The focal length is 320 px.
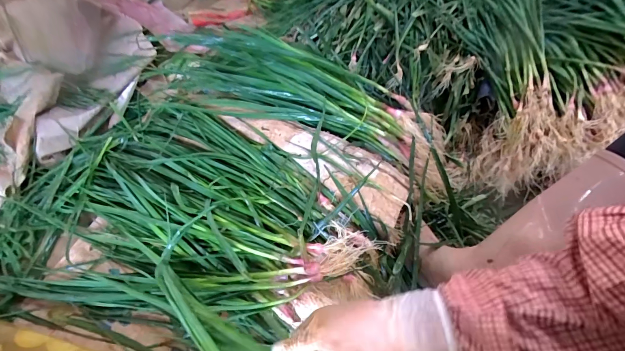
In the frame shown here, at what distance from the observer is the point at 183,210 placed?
57.6 centimetres

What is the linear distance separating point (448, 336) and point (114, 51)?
101.0 centimetres

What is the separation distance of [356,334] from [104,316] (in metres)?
0.44

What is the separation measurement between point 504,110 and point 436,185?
0.23 m

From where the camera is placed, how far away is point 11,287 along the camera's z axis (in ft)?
1.74

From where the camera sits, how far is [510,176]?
64.2 cm

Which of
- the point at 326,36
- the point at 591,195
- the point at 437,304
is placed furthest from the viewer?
the point at 326,36

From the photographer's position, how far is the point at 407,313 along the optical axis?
0.31 meters

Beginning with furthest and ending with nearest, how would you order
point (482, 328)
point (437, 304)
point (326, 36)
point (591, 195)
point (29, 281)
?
1. point (326, 36)
2. point (29, 281)
3. point (591, 195)
4. point (437, 304)
5. point (482, 328)

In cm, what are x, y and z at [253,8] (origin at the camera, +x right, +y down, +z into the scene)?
(-25.7, -72.1, 138.5)

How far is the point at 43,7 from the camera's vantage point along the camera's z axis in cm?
88.5

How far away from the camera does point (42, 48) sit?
952 mm

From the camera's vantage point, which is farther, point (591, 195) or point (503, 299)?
point (591, 195)

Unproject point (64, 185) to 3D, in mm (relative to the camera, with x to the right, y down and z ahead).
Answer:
(-519, 20, 670)

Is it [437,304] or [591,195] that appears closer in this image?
[437,304]

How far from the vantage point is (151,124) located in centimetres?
72.3

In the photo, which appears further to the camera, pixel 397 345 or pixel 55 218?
pixel 55 218

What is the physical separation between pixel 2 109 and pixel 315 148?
85.5 centimetres

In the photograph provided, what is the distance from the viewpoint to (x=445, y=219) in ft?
2.16

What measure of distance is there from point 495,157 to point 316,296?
0.48 meters

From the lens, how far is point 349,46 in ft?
2.50

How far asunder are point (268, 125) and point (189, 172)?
18.1 centimetres

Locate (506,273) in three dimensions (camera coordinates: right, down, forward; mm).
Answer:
(182, 92, 301)
